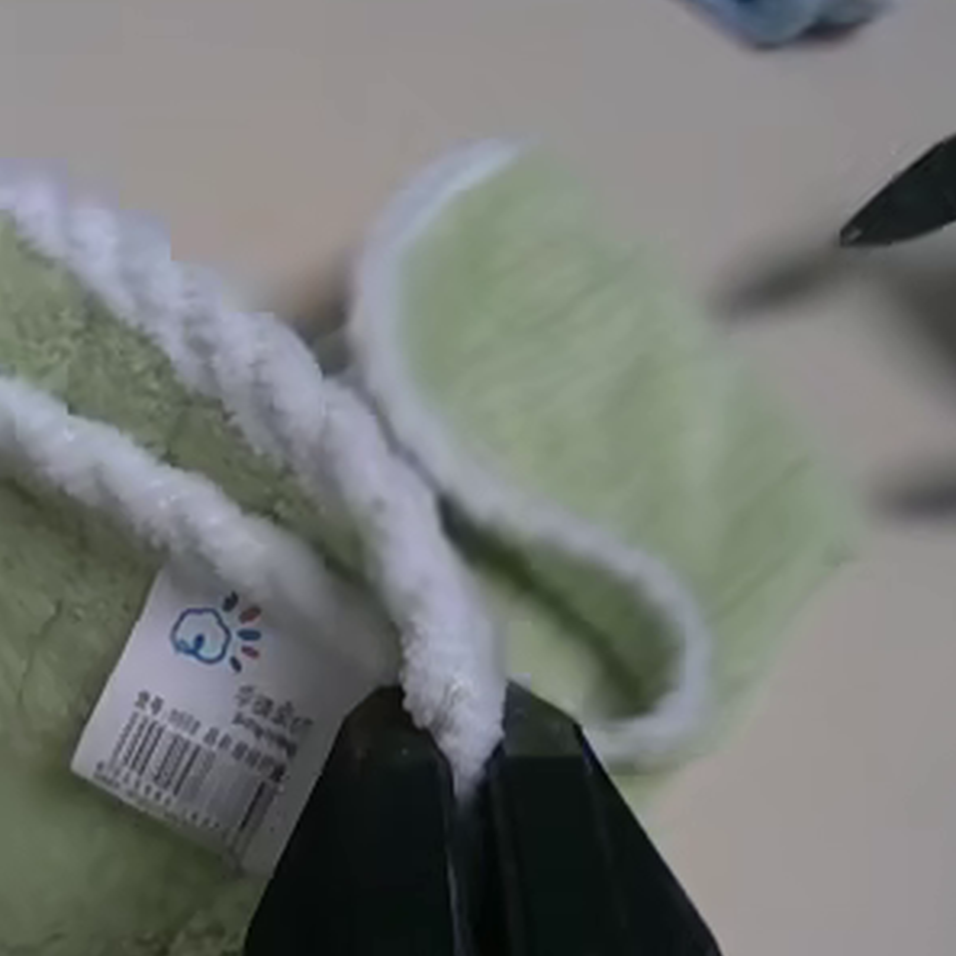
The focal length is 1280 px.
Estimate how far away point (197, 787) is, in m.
0.125
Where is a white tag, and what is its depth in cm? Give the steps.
Position in the image: (230, 719)
Opposite edges: (165, 819), (280, 610)
Size in pixels = sqrt((280 - 165)^2 + (819 - 610)^2) = 239 px
True size ≈ 2.4 cm
Distance from the camera = focal length * true size / size in pixels = 1280 * 2.4 / 239 = 12.9 cm
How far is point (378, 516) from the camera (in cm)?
11.4
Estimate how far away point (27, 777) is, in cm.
12.9
